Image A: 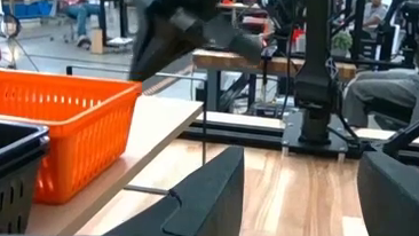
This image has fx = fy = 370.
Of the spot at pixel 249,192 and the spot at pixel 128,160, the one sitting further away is the spot at pixel 249,192.
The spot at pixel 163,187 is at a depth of 60.1 cm.
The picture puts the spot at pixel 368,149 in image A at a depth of 68.5 cm.
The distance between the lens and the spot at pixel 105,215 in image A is 53.1 cm.
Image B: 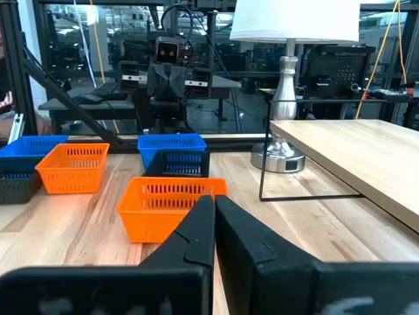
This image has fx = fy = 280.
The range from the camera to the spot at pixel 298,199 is 53.1 cm.
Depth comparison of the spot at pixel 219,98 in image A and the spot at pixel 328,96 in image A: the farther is the spot at pixel 219,98 in image A.
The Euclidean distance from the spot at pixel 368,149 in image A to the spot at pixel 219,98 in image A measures 124.4 cm.
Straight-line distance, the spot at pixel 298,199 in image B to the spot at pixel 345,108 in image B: 229.0 cm.
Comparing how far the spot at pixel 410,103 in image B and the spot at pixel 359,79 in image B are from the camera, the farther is the spot at pixel 410,103 in image B.
